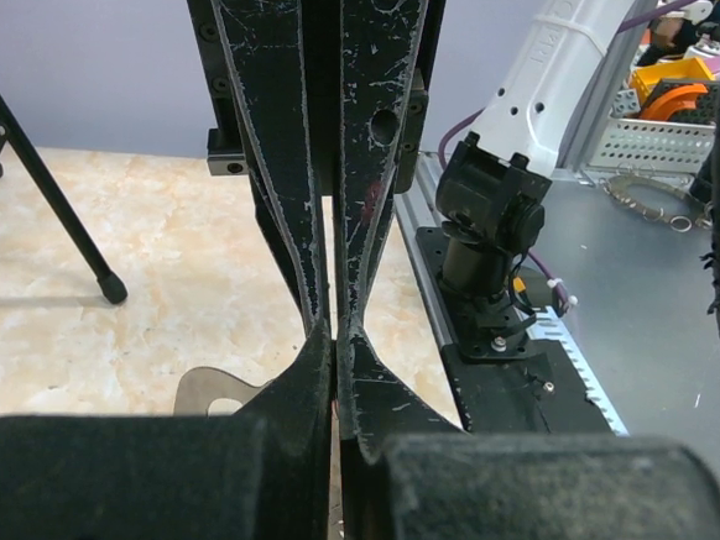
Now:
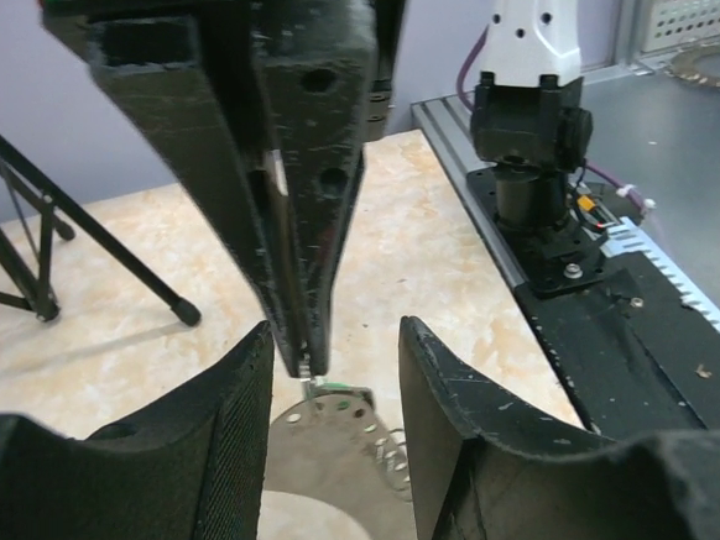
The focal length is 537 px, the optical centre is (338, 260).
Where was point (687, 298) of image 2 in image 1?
[590, 393]
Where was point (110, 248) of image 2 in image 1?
[51, 199]
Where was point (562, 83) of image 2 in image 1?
[530, 168]
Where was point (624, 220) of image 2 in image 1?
[548, 309]
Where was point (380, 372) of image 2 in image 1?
hidden
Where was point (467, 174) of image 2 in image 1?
[417, 229]
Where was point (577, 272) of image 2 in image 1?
[502, 346]
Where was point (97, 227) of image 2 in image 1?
[43, 173]
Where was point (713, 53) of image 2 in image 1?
[642, 184]
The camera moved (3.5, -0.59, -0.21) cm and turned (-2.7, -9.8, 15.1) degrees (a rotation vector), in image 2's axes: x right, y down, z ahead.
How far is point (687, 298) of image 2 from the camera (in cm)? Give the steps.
Match in image 1: (590, 393)
Lens distortion: small
Corrected for the turn = (590, 393) rotated by (2.7, 9.8, -15.1) degrees = (736, 290)
Parallax in x = 736 - 687 = 49 px
Pixels from centre = 736 - 338 = 398 px
Depth = (focal length × move right - pixels from centre × move ahead) / parallax = (537 × 3.5 - 398 × (-0.21)) / 49 = (1879.5 - (-83.58)) / 49 = 1963.08 / 49 = 40.1 cm
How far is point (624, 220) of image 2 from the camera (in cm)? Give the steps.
Match in image 1: (548, 309)
Lens distortion: small
Corrected for the turn = (548, 309) rotated by (2.7, 9.8, -15.1) degrees = (664, 213)
Parallax in x = 664 - 624 = 40 px
Pixels from centre = 664 - 338 = 326 px
Depth = (focal length × move right - pixels from centre × move ahead) / parallax = (537 × 3.5 - 326 × (-0.21)) / 40 = (1879.5 - (-68.46)) / 40 = 1947.96 / 40 = 48.7 cm
